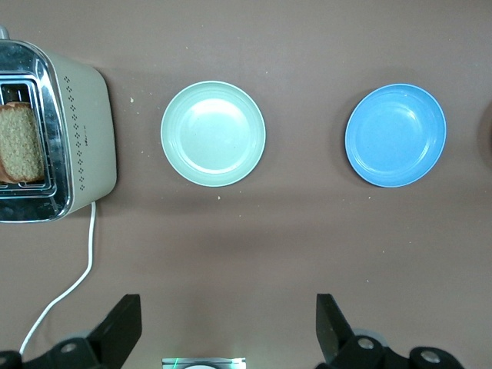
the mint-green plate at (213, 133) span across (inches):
8
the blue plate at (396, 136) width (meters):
0.19
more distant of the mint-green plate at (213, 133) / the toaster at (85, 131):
mint-green plate
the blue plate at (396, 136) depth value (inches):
23
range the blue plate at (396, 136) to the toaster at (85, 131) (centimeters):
56
